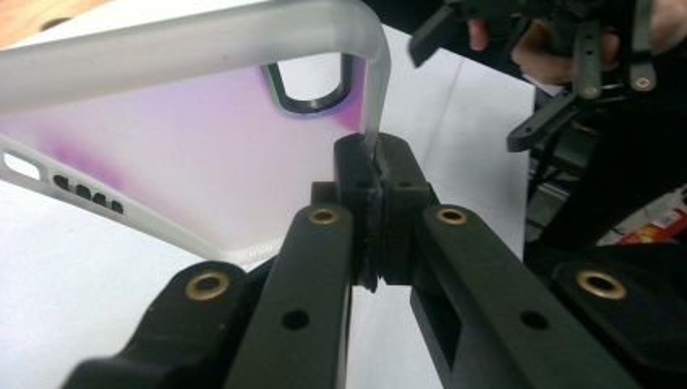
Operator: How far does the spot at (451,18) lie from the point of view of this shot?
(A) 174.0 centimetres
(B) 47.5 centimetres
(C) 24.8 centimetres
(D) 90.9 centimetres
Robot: C
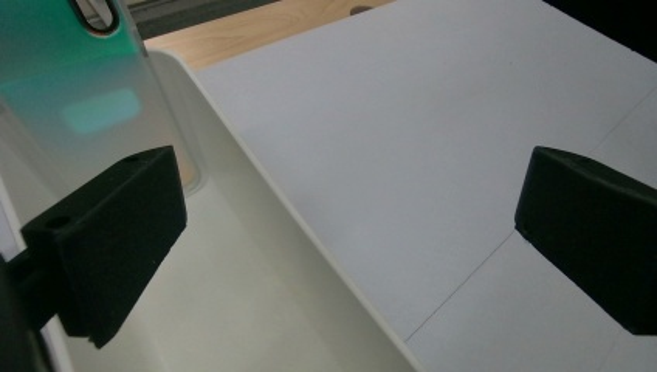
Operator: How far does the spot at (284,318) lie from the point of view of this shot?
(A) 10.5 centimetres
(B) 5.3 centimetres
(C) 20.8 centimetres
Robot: C
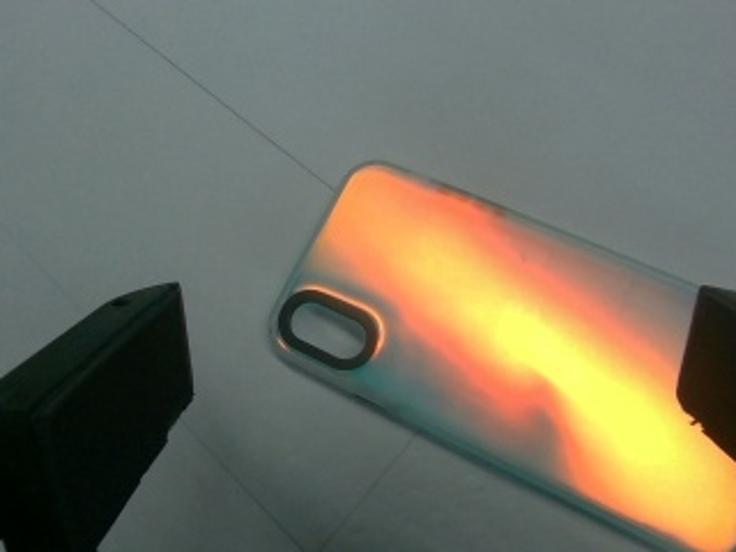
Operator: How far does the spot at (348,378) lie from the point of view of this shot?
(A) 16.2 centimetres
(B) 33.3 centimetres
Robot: A
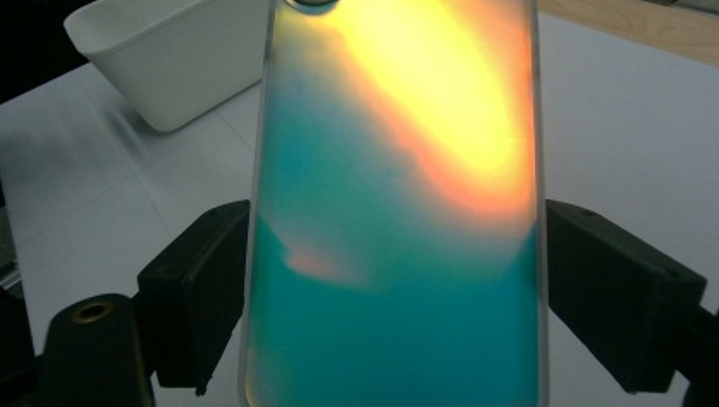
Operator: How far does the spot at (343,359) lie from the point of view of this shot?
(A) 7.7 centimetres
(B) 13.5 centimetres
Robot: A
